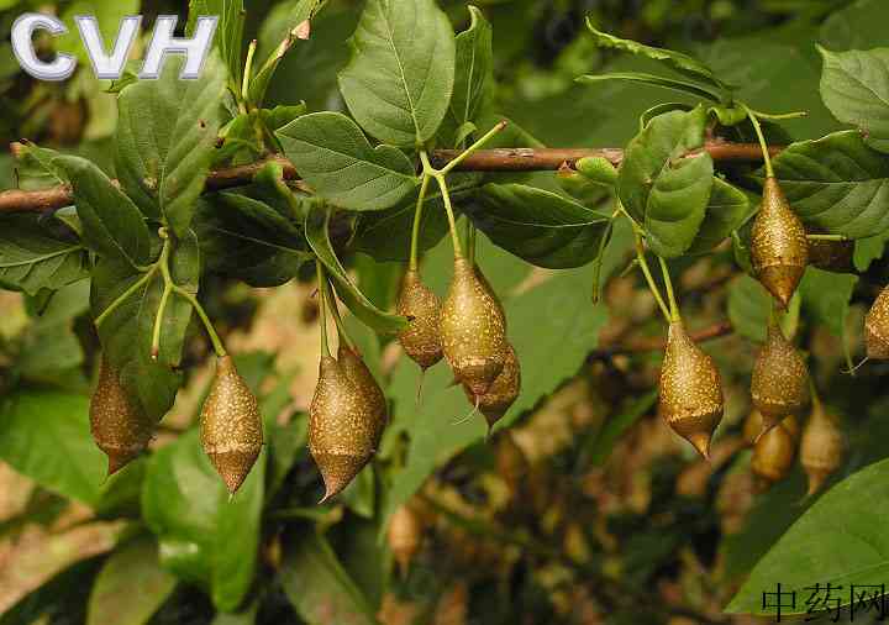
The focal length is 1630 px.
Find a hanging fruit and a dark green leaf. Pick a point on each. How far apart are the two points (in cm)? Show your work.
Hanging fruit: at (231, 425), depth: about 26.8 cm
Dark green leaf: at (169, 141), depth: about 25.9 cm
Difference in the image plane: about 4.7 cm
Depth difference = 26.8 - 25.9 = 0.9 cm
Straight-line distance = sqrt(difference in the image plane^2 + depth difference^2) = sqrt(4.7^2 + 0.9^2) = 4.8 cm
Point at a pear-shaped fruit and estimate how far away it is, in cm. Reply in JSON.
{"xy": [340, 427], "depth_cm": 26.7}
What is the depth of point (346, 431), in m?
0.267
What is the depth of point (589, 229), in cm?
27.9
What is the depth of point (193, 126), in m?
0.257
